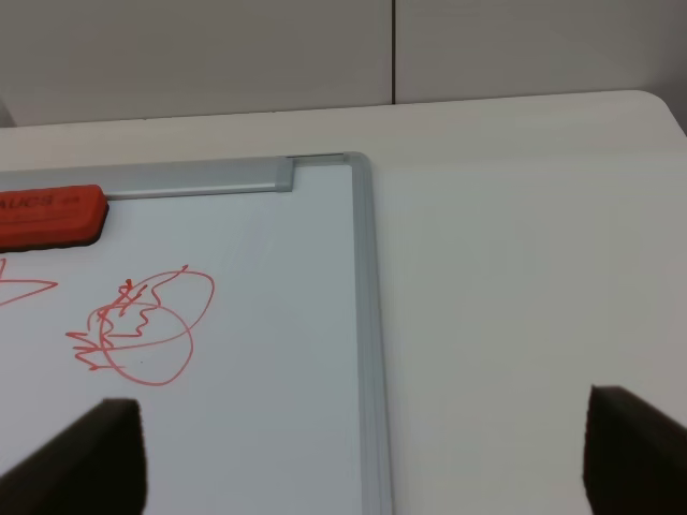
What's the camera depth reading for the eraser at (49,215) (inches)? 21.3
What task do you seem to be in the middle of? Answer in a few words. Probably wiping a whiteboard clean
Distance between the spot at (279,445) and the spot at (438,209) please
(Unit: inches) 9.7
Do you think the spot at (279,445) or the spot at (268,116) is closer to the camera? spot at (279,445)
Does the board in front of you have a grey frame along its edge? Yes, a grey frame runs along the board's edge.
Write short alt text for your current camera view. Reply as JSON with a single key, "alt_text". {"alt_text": "A whiteboard with a grey frame lying on a pale table, with red scribbles and a red and black block on it."}
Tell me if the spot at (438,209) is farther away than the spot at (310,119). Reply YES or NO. NO
